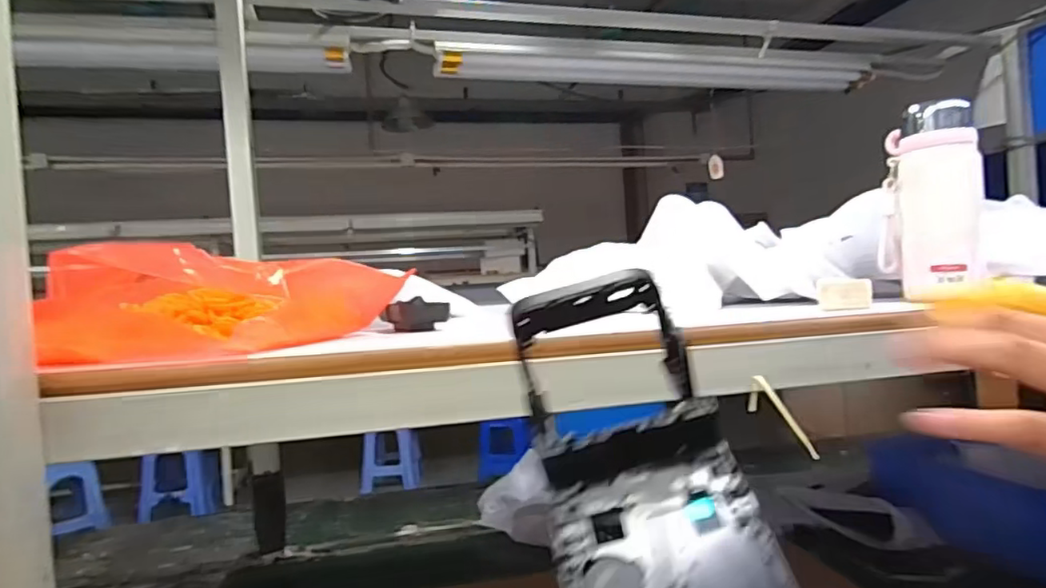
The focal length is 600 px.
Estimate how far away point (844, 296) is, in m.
0.58
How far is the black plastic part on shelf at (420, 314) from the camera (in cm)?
58.8
